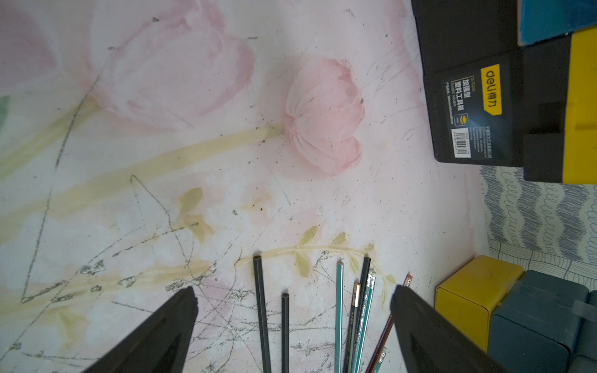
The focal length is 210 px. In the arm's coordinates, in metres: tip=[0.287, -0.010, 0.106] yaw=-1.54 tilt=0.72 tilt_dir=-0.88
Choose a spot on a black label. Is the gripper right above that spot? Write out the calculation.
Black label: at (473, 111)
Going straight down, the gripper lands at: (231, 243)
Gap right in the picture ≈ 0.290 m
Gap up in the picture ≈ 0.125 m
Picture right, in the arm's axes = (cos(yaw), sin(yaw)) = (cos(-1.54), sin(-1.54)) = (0.031, -1.000)
Picture up, in the arm's axes = (-sin(yaw), cos(yaw)) = (1.000, 0.031)
Move = gap right × picture right + gap up × picture up = 0.290 × (0.031, -1.000) + 0.125 × (1.000, 0.031) = (0.134, -0.286) m
Target = tip + move = (0.287, -0.010) + (0.134, -0.286) = (0.421, -0.296) m
Distance to move = √(0.134² + (-0.286)²) = 0.316 m
Lined up (within 0.02 m)? 0.316 ≥ 0.02, so no
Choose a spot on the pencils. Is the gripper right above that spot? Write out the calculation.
Pencils: at (338, 307)
Going straight down, the gripper lands at: (231, 243)
Gap right in the picture ≈ 0.122 m
Gap up in the picture ≈ -0.093 m
Picture right, in the arm's axes = (cos(yaw), sin(yaw)) = (cos(-1.54), sin(-1.54)) = (0.031, -1.000)
Picture up, in the arm's axes = (-sin(yaw), cos(yaw)) = (1.000, 0.031)
Move = gap right × picture right + gap up × picture up = 0.122 × (0.031, -1.000) + (-0.093) × (1.000, 0.031) = (-0.089, -0.125) m
Target = tip + move = (0.287, -0.010) + (-0.089, -0.125) = (0.198, -0.135) m
Distance to move = √((-0.089)² + (-0.125)²) = 0.153 m
Lined up (within 0.02 m)? 0.153 ≥ 0.02, so no
